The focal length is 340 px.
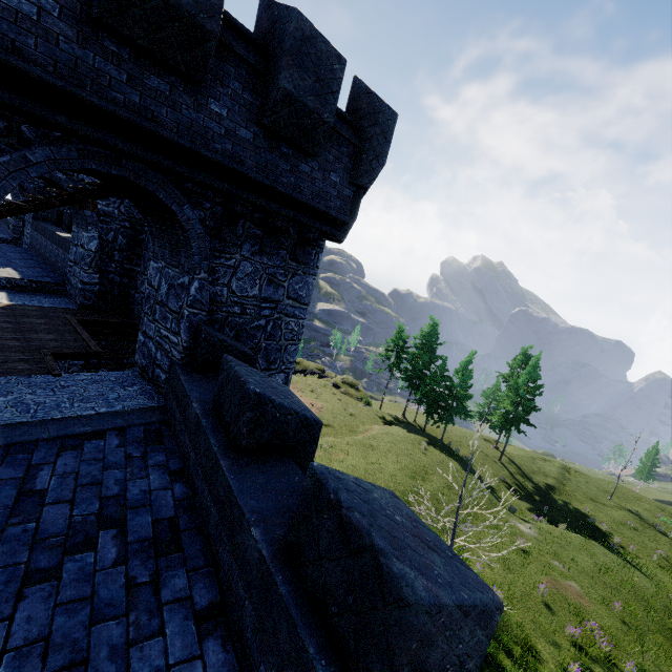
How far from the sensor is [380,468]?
25953 millimetres

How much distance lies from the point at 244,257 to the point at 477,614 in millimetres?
6846

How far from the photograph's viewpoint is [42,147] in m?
4.52

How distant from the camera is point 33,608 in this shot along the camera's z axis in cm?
304

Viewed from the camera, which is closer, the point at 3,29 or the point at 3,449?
the point at 3,29

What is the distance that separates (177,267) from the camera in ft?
22.8

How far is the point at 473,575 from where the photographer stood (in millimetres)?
2711

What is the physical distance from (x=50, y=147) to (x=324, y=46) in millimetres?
4771

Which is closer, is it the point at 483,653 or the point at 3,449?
the point at 483,653

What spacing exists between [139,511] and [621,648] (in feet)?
79.9

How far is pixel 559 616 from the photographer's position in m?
17.2

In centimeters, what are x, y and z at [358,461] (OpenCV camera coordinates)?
(178, 992, 2656)

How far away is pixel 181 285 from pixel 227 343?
1.55 m

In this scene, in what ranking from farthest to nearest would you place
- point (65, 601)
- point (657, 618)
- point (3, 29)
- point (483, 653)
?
1. point (657, 618)
2. point (3, 29)
3. point (65, 601)
4. point (483, 653)

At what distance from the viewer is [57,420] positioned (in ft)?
18.6

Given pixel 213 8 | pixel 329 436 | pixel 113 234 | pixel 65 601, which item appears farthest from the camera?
pixel 329 436

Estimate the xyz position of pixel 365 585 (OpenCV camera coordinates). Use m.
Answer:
(0.20, 1.63, 2.19)

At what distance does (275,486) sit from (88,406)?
4560mm

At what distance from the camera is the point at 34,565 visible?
341cm

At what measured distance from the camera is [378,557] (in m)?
2.13

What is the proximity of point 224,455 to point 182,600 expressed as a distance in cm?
145

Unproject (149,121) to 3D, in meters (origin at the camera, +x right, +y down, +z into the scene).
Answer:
(-2.75, -3.16, 4.95)

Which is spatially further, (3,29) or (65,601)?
(3,29)
